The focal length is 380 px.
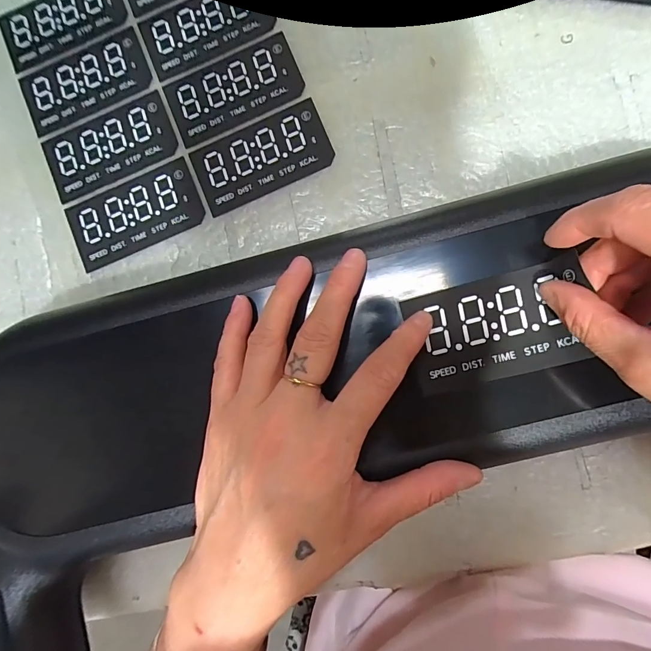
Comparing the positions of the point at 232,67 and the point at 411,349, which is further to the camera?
the point at 232,67

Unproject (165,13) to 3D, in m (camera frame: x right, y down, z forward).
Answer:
(-0.112, -0.222, 0.279)

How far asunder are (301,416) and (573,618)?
0.185 m

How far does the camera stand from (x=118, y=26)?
0.933 feet

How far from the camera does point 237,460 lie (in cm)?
16.7

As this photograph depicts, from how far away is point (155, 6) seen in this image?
0.923ft

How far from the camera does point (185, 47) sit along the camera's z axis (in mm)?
276

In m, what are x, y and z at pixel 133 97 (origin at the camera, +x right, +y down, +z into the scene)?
(-0.133, -0.161, 0.280)

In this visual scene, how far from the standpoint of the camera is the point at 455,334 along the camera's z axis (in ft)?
0.609

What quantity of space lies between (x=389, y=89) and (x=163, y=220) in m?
0.176

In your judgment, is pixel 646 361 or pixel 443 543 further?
pixel 443 543

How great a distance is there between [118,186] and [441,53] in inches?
9.32

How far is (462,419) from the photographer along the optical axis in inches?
7.25

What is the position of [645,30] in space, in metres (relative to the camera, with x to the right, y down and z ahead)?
(0.203, -0.186, 0.220)

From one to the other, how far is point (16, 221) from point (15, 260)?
30 mm

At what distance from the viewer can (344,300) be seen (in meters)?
0.177

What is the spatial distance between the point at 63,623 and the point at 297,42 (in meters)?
0.384

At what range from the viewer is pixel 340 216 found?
0.250m

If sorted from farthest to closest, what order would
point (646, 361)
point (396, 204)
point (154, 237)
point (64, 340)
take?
point (154, 237) > point (396, 204) > point (64, 340) > point (646, 361)

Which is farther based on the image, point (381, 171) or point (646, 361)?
point (381, 171)

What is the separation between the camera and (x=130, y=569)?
0.860ft

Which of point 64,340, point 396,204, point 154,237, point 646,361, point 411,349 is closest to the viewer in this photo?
point 646,361

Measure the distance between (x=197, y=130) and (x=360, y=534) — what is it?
0.270 m
